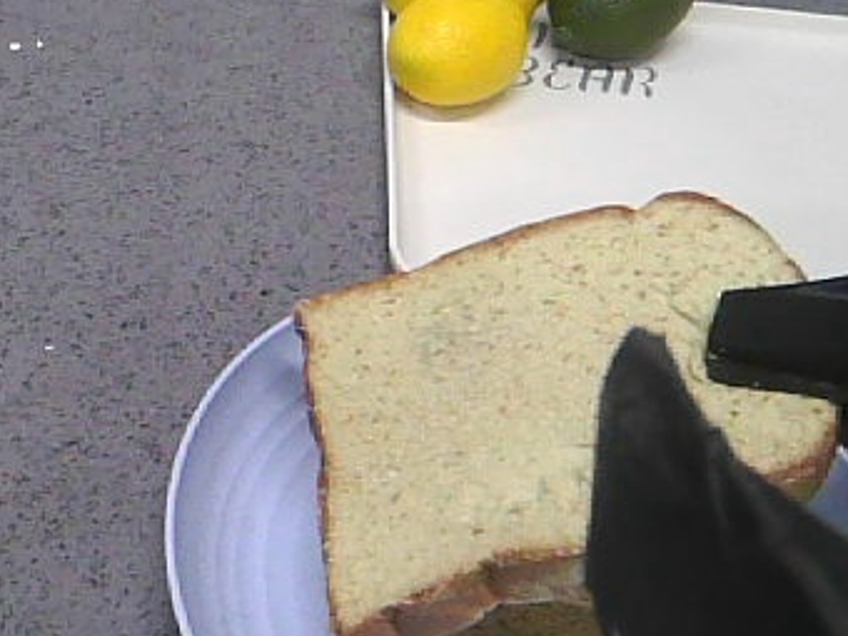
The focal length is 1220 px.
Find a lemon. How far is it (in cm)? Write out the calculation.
Pixel: (455, 48)
Edge pixels: (390, 44), (527, 44)
Size in the image = 527 − 390 = 137 px
Physical size ≈ 6.5 cm
Distance = focal length × physical size / size in the image = 1220 × 6.5 / 137 = 57.9 cm
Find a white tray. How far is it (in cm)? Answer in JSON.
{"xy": [844, 130], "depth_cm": 60.9}
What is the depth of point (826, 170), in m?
0.580
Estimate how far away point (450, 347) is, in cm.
35.7
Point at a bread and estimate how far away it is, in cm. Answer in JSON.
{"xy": [450, 372], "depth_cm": 35.2}
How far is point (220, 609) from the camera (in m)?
0.348
